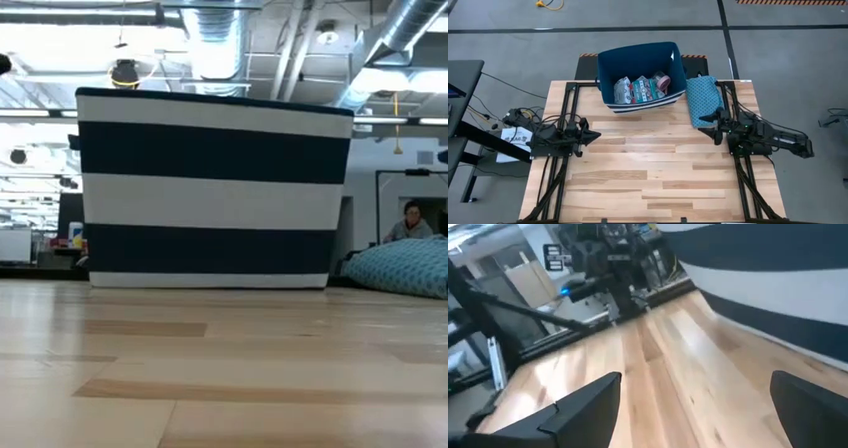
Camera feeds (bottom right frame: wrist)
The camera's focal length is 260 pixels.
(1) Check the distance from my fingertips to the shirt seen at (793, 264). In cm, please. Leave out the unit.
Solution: 18.2
